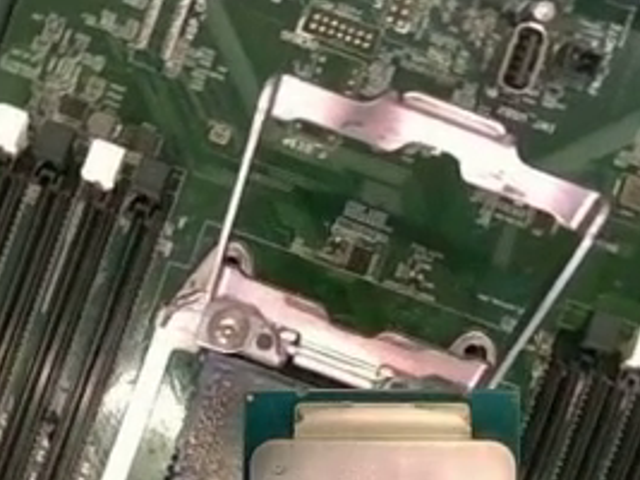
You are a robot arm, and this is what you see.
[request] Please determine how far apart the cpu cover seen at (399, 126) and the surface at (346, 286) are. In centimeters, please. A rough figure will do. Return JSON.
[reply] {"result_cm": 4}
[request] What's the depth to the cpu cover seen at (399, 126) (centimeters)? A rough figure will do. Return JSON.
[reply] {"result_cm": 20}
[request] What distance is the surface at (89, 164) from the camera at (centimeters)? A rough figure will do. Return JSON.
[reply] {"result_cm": 19}
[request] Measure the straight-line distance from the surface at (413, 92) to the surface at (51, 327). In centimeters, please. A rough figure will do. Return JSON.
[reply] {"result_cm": 9}
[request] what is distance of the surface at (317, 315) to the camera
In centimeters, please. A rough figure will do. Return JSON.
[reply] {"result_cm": 20}
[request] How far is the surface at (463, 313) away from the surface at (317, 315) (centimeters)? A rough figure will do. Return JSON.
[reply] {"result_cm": 3}
